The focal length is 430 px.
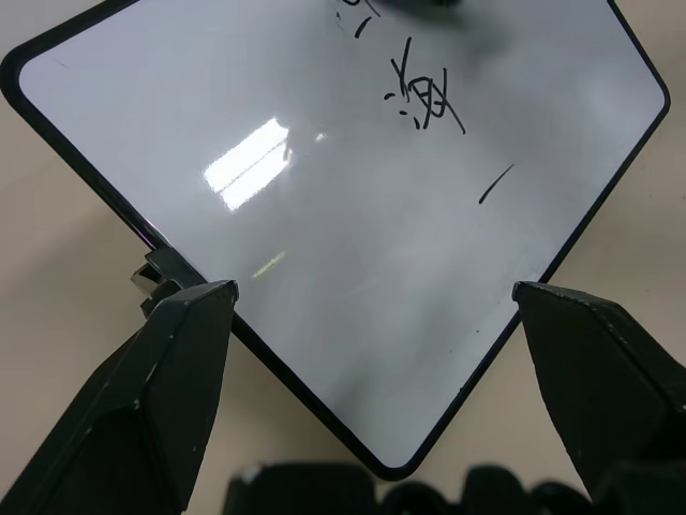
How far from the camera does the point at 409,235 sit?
15.8 cm

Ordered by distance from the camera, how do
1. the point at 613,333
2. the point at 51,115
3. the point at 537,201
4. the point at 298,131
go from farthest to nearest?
the point at 537,201, the point at 298,131, the point at 51,115, the point at 613,333

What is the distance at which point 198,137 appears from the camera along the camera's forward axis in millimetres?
133

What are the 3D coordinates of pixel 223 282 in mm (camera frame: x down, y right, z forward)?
(6, -30, 104)

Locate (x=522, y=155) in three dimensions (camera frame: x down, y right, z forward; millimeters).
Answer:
(-46, 79, 186)

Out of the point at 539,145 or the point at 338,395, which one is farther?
the point at 539,145

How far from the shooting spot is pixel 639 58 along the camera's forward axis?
23.1 cm

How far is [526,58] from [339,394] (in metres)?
0.175

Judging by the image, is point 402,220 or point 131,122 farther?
point 402,220

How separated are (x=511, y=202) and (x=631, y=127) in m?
0.101

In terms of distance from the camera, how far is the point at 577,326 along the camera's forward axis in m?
0.080

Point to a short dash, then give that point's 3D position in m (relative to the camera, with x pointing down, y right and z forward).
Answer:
[495,182], at (-0.032, 0.064, 0.178)

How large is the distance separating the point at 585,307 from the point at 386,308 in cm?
7.9

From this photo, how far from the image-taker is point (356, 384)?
14.1cm

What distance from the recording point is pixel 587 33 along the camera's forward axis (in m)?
0.217

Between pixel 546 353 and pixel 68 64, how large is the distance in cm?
15.0

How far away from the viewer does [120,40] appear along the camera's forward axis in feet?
0.424

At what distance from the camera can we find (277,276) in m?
0.136
